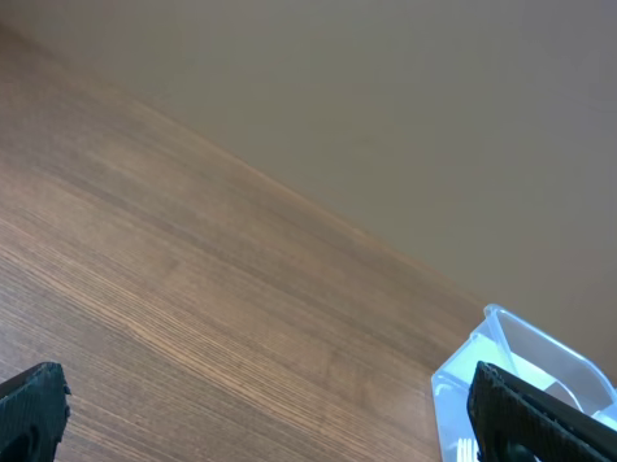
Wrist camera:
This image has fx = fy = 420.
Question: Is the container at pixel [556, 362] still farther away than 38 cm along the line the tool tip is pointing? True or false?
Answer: false

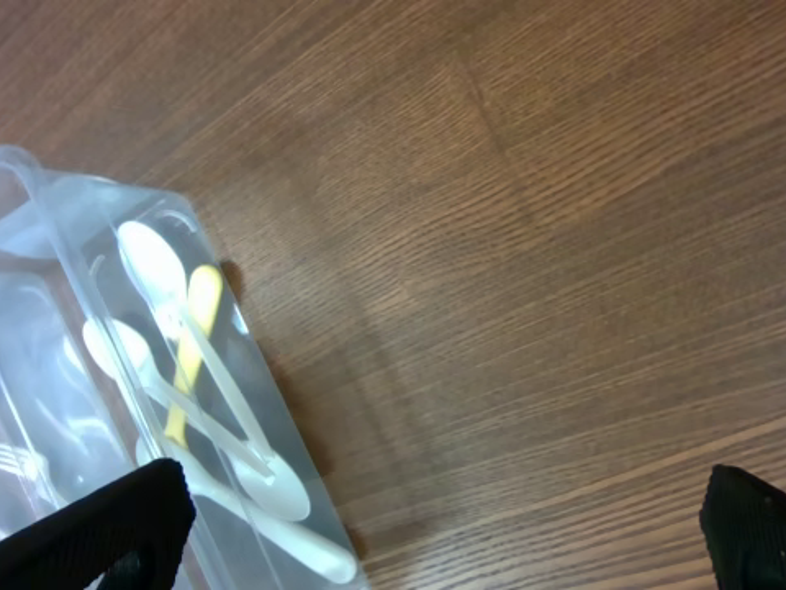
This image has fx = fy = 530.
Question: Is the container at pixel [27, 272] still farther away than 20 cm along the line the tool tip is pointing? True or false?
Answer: true

